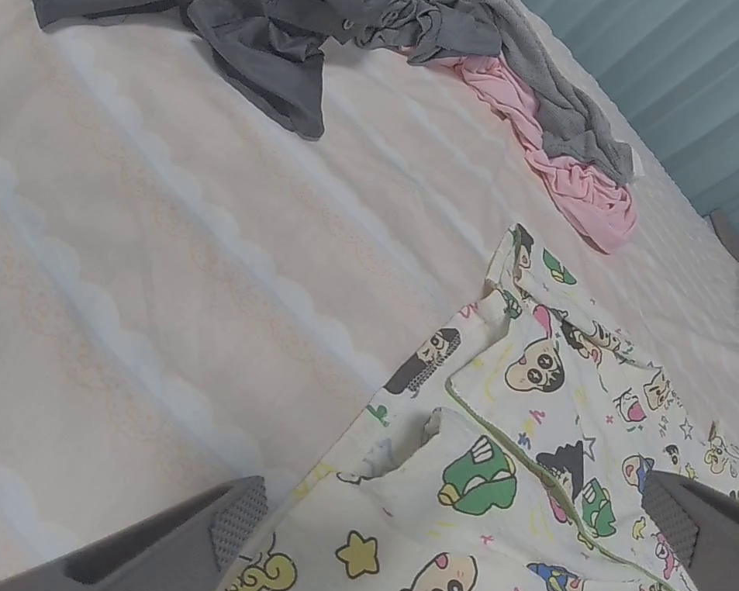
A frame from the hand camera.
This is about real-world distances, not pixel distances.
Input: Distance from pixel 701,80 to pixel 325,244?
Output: It comes to 145.0 cm.
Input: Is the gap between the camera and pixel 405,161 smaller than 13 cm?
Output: nope
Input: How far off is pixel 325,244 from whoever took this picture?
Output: 23.9 cm, roughly.
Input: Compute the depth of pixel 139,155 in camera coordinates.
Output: Roughly 20.1 cm from the viewpoint.
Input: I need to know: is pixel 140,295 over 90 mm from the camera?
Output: yep
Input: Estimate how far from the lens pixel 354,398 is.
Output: 20.6 cm from the camera.
